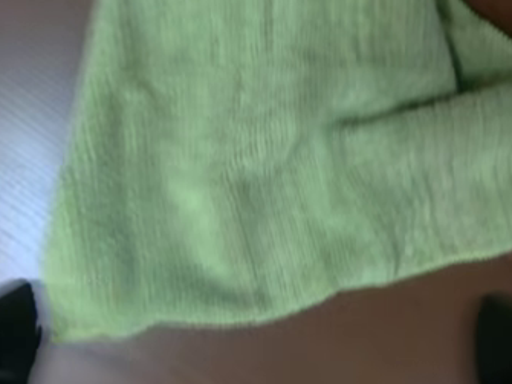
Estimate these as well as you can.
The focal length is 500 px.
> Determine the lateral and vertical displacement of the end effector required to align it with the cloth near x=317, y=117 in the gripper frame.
right 0.033 m and down 0.026 m
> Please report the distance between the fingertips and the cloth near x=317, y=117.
0.182 m
